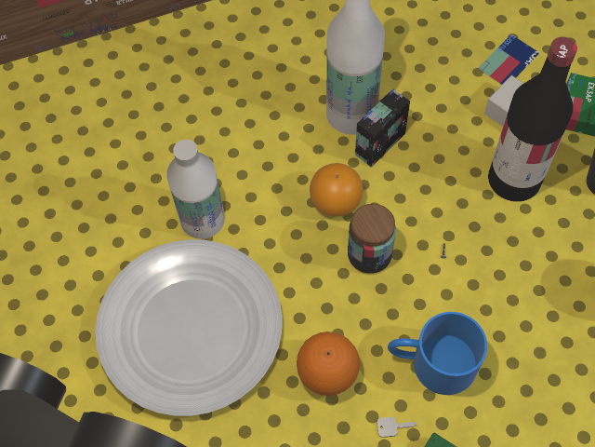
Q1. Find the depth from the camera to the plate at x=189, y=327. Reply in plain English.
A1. The plate at x=189, y=327 sits about 1.23 metres away.

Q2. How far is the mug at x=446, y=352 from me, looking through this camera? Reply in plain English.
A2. About 1.20 metres.

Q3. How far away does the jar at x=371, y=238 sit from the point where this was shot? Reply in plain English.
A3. 1.18 metres, roughly.

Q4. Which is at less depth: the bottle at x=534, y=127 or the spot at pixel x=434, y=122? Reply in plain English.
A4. Looks like the bottle at x=534, y=127.

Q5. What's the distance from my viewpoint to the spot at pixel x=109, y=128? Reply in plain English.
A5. It's 1.38 metres away.

